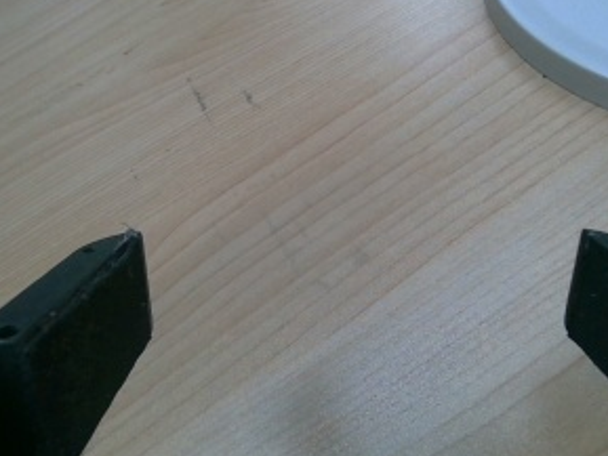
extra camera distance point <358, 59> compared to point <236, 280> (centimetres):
3.8
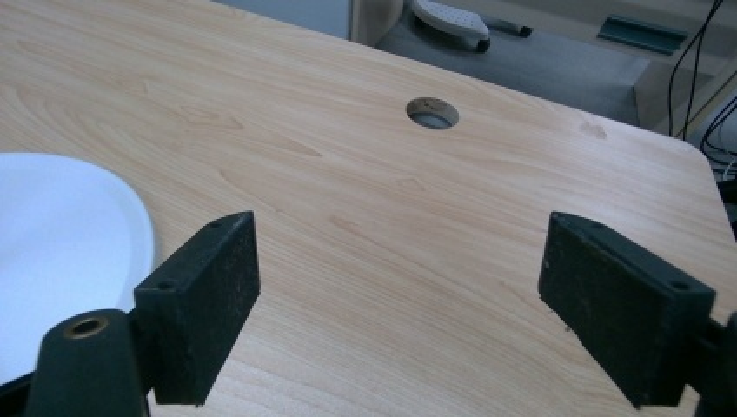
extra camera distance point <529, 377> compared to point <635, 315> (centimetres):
13.3
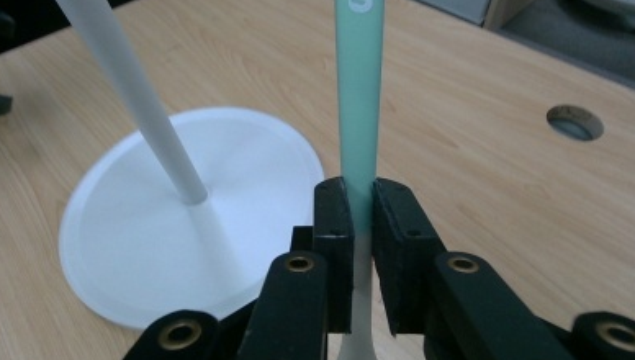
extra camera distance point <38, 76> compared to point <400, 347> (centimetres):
20.0
